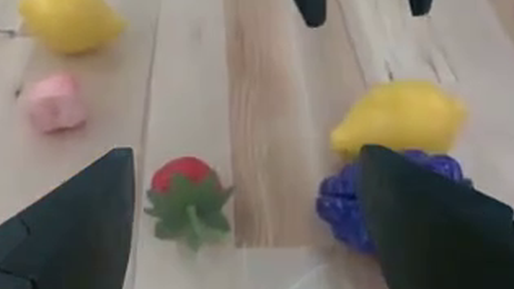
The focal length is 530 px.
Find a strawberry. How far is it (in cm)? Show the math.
Pixel: (186, 193)
Opposite edges: (186, 242), (190, 157)
Size in pixels = sqrt((190 - 186)^2 + (242 - 157)^2) = 85 px
True size ≈ 3.9 cm
Distance from the camera = focal length * true size / size in pixels = 530 * 3.9 / 85 = 24.3 cm
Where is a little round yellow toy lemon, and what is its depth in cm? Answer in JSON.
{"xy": [74, 22], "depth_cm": 30.2}
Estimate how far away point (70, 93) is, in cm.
27.0
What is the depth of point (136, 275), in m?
0.226
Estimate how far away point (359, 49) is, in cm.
32.1
